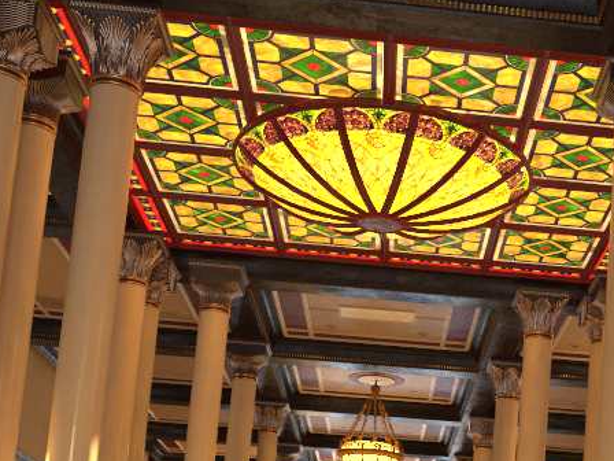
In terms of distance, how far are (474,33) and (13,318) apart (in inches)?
162

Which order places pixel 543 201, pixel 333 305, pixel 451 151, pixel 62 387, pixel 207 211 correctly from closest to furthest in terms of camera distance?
pixel 62 387
pixel 451 151
pixel 543 201
pixel 207 211
pixel 333 305

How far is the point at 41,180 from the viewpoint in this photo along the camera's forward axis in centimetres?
1029

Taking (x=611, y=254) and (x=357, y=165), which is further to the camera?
(x=357, y=165)

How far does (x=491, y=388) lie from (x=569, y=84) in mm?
9873

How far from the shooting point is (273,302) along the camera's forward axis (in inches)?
676

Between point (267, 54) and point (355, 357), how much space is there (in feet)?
29.1

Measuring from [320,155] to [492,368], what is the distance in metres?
7.31

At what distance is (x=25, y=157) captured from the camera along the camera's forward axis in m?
10.3

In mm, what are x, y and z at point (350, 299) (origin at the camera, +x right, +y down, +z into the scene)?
(576, 929, 16761)

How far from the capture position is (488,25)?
30.1 feet

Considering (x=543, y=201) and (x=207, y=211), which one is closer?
(x=543, y=201)

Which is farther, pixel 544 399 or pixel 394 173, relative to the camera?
pixel 544 399

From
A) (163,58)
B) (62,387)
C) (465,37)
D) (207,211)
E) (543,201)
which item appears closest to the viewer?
(62,387)

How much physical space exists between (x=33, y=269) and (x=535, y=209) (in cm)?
545

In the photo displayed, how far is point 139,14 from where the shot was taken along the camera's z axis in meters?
9.56

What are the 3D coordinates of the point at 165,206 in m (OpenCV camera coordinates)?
(-1.57, -0.22, 14.15)

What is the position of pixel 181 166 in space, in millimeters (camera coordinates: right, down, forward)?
(-1269, -601, 13058)

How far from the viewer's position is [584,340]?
17.5 m

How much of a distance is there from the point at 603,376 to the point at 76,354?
12.5ft

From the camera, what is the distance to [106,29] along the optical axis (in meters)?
9.58

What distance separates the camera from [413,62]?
1043 cm

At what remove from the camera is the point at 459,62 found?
10329 millimetres
